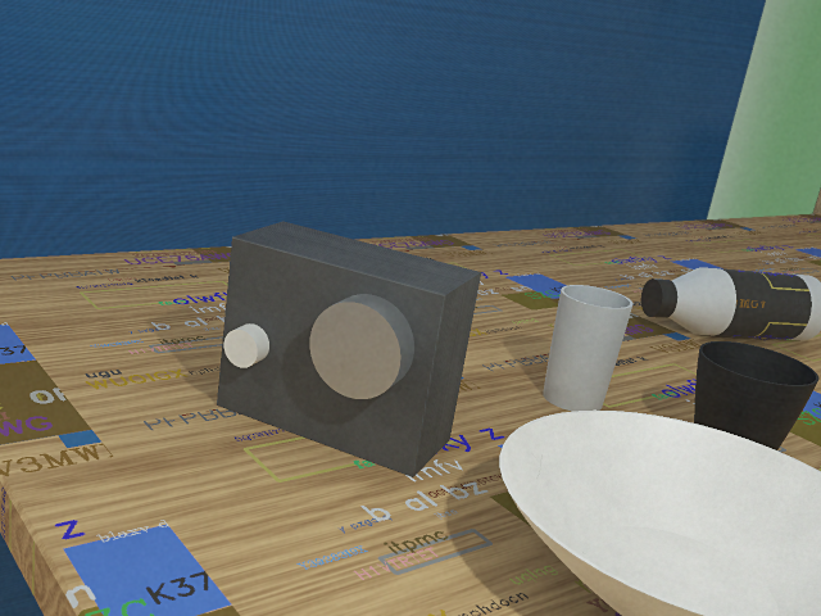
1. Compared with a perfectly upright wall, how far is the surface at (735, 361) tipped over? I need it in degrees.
9
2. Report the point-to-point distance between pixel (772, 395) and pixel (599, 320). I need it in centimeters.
10.0
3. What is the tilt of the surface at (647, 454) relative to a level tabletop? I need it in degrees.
45
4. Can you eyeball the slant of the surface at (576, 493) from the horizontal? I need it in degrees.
41
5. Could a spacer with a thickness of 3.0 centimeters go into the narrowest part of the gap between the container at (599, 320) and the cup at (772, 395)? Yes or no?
Yes.
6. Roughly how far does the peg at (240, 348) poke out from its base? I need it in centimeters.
1.2
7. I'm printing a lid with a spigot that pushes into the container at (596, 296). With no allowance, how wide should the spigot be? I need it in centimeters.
3.9
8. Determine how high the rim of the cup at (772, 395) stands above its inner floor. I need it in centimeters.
5.7
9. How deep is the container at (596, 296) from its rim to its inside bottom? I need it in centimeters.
6.1
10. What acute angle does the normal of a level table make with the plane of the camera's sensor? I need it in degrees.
18
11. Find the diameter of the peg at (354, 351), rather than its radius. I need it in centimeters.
4.8
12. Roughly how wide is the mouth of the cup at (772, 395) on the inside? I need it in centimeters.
5.8
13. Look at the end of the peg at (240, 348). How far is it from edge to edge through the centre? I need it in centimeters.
2.0
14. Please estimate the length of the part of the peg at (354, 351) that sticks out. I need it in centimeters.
1.7
